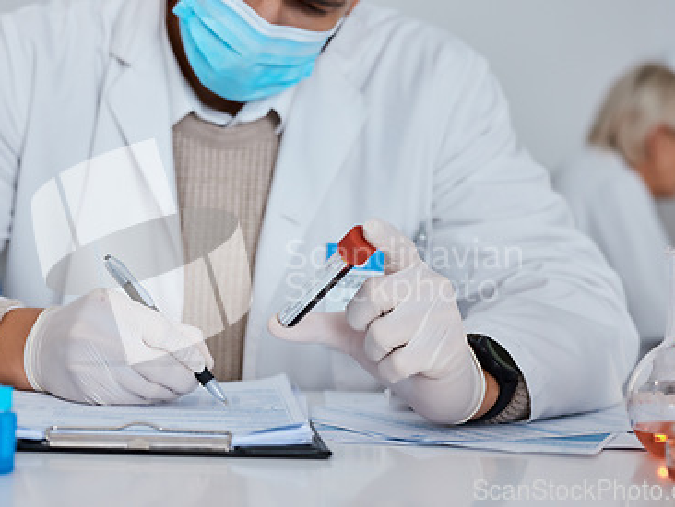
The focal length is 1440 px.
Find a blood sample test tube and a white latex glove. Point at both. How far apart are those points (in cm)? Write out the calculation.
Blood sample test tube: pixel (329, 275), depth ≈ 102.4 cm
White latex glove: pixel (404, 332), depth ≈ 105.4 cm
Offset in the image plane ≈ 7.1 cm
Depth offset = 105.4 - 102.4 = 3.0 cm
Straight-line distance = √(offset in the image plane² + depth offset²) = √(7.1² + 3.0²) = 7.7 cm
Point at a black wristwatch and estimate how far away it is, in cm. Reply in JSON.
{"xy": [497, 371], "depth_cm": 112.7}
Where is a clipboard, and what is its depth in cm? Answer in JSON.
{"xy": [165, 441], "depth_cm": 95.4}
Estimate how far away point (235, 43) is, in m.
1.316
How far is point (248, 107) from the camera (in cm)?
143.7
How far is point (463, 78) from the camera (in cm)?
147.7
